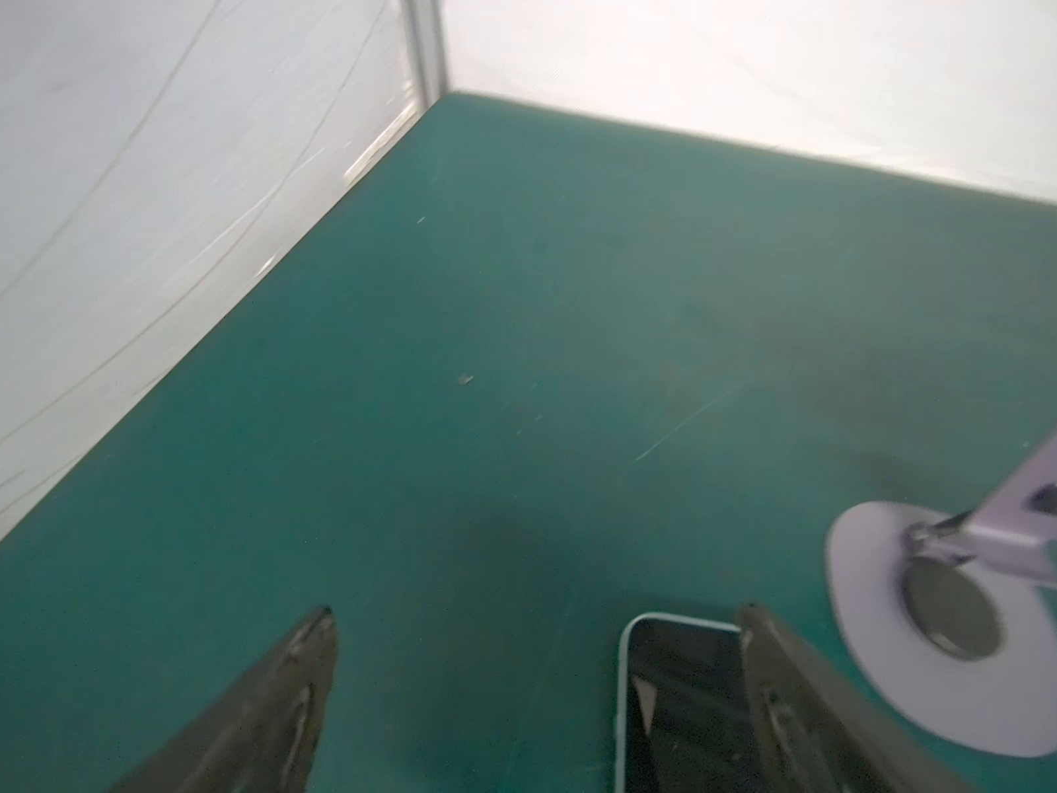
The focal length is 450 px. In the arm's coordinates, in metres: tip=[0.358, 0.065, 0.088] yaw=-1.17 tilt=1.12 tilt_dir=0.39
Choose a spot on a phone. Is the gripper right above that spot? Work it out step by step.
Phone: pixel (682, 731)
Where the gripper would land: (531, 684)
Gap right in the image ≈ 0.051 m
Gap up in the image ≈ -0.014 m
Image right, in the arm's axes = (cos(yaw), sin(yaw)) = (cos(-1.17), sin(-1.17)) = (0.390, -0.921)
Image up, in the arm's axes = (-sin(yaw), cos(yaw)) = (0.921, 0.390)
Move = gap right * image right + gap up * image up = 0.051 * (0.390, -0.921) + (-0.014) * (0.921, 0.390) = (0.007, -0.052) m
New position = tip + move = (0.358, 0.065) + (0.007, -0.052) = (0.365, 0.013) m
Distance to move = sqrt(0.007^2 + (-0.052)^2) = 0.052 m
Lined up (within 0.02 m)? 0.052 >= 0.02, so no
